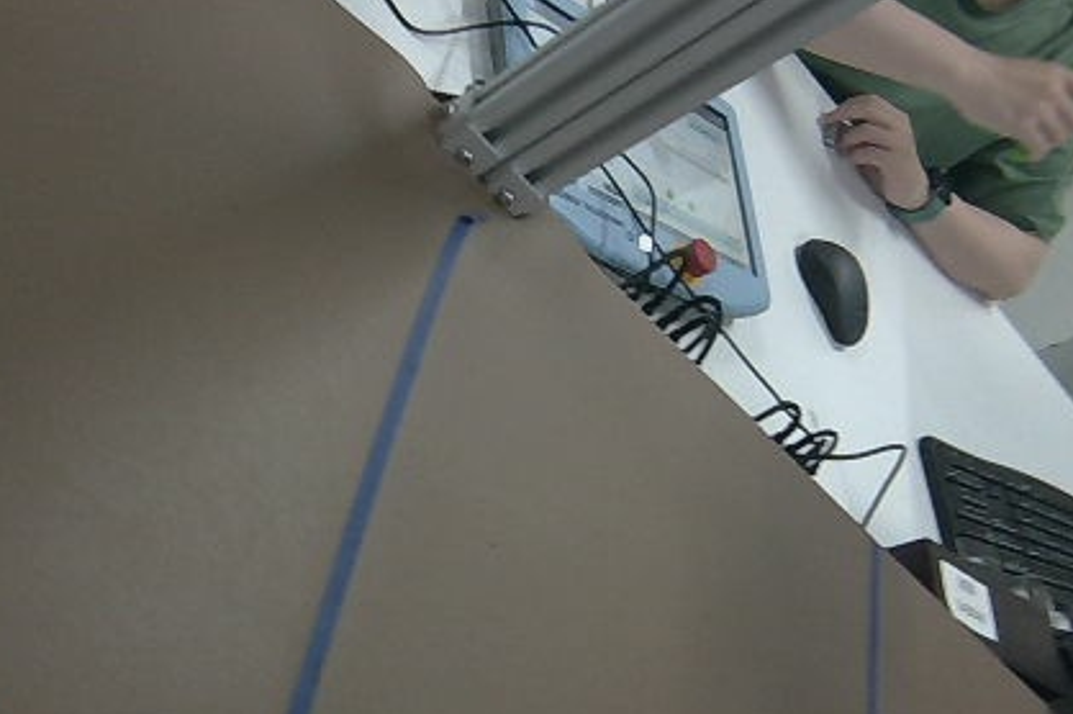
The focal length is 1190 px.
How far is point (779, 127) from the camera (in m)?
1.11
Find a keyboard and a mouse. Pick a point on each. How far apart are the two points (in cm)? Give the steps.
Keyboard: at (1004, 517), depth ≈ 106.6 cm
Mouse: at (832, 273), depth ≈ 100.7 cm
Difference across the image ≈ 27.2 cm
Depth difference = 106.6 - 100.7 = 5.9 cm
Straight-line distance = sqrt(difference across the image^2 + depth difference^2) = sqrt(27.2^2 + 5.9^2) = 27.8 cm
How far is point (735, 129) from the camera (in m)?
0.99
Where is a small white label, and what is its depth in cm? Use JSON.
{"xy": [969, 604], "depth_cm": 80.7}
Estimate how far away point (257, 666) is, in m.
0.44
